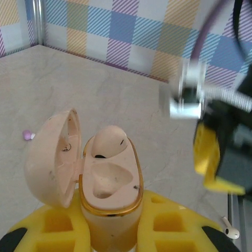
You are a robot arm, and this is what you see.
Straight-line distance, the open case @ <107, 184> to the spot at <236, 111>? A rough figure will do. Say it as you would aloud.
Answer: One hundred seventy-seven millimetres
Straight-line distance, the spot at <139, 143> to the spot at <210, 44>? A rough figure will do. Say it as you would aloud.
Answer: Four hundred fourteen millimetres
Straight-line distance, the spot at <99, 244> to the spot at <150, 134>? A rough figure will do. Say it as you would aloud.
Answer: Three hundred ninety-four millimetres
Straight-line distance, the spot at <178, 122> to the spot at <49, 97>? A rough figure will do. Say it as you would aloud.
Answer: Three hundred twenty-six millimetres
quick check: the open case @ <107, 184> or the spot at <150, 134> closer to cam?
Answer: The open case @ <107, 184>
